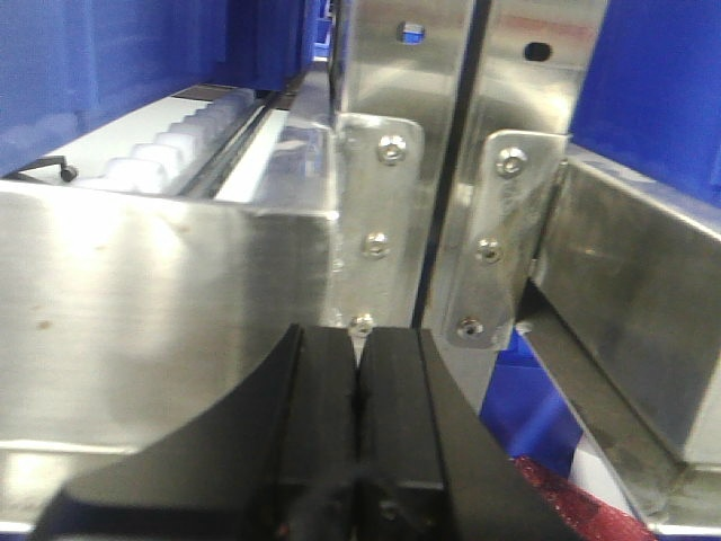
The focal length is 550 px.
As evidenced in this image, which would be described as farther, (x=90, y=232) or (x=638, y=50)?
(x=638, y=50)

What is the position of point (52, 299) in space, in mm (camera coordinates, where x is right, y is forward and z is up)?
(-73, 138, -13)

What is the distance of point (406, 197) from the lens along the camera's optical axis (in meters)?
0.264

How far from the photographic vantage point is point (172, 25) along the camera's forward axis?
405mm

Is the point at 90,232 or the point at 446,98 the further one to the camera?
the point at 446,98

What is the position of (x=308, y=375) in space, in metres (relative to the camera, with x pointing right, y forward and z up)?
(-0.007, 0.094, -0.022)

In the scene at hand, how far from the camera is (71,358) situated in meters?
0.146

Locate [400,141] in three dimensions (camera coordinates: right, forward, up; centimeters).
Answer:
(2.3, 24.5, 4.6)

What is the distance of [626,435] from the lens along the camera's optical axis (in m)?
0.236

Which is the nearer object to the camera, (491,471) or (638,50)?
(491,471)

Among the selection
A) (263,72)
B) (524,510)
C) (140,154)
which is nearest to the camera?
(524,510)

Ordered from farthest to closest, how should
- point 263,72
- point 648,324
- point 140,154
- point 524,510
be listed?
point 263,72 → point 140,154 → point 648,324 → point 524,510

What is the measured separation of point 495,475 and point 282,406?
3.0 cm

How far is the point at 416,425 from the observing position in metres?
0.082

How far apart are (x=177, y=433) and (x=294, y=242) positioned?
0.197ft

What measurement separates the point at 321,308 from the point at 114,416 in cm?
6.9

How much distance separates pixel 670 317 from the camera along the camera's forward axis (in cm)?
21.3

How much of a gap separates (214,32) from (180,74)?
0.295 feet

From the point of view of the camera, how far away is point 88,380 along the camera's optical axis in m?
0.150

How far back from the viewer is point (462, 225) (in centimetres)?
27.8

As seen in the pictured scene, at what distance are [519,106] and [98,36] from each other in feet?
0.640

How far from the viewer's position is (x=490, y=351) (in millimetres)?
325

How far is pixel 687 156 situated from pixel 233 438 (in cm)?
30.6
